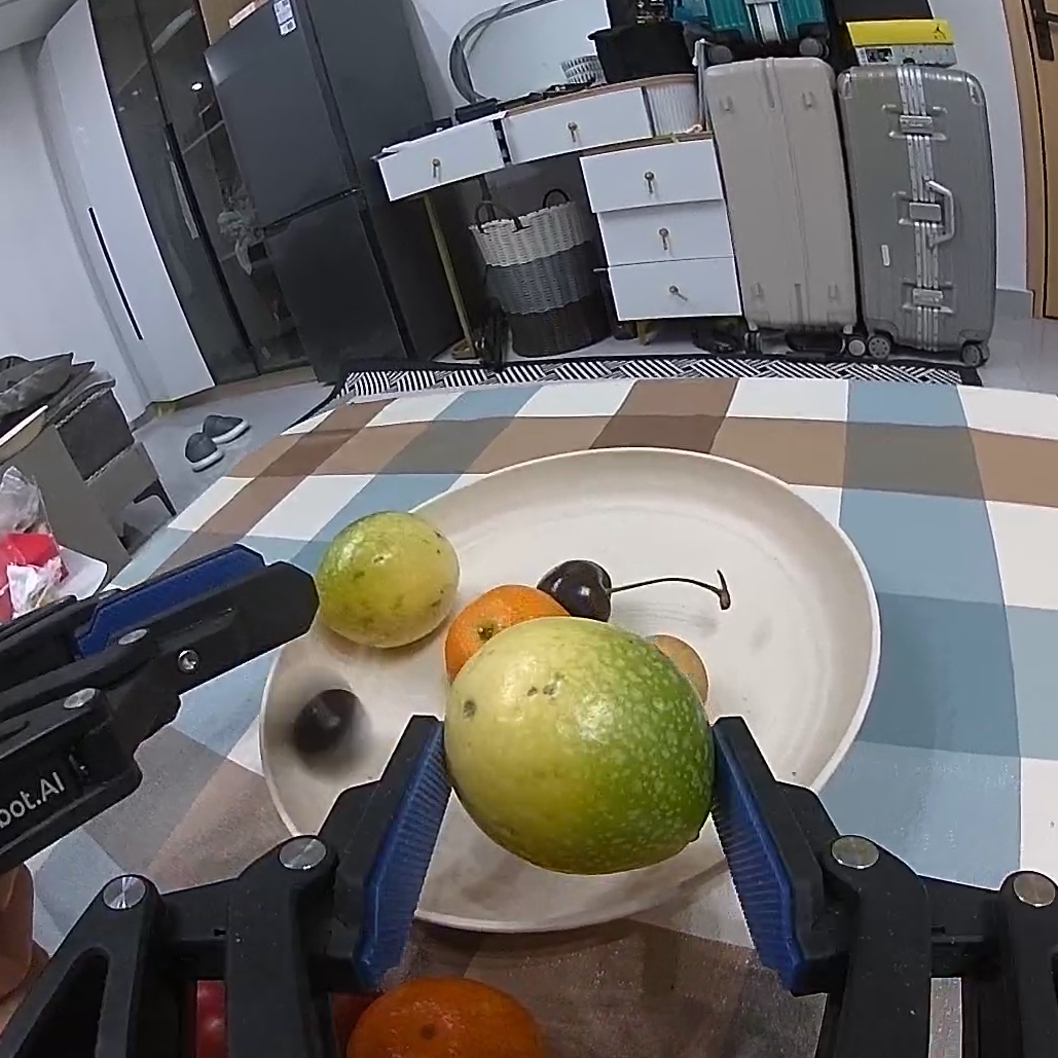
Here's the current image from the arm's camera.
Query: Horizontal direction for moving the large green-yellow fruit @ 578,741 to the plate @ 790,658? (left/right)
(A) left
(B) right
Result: B
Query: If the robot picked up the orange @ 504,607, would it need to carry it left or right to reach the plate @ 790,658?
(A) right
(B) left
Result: A
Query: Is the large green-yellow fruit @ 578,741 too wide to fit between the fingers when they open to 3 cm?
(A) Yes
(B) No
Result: A
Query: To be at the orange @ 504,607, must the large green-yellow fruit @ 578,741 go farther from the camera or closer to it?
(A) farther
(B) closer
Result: A
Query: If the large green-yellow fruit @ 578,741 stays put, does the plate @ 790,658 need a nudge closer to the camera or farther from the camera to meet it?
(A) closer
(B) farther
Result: A
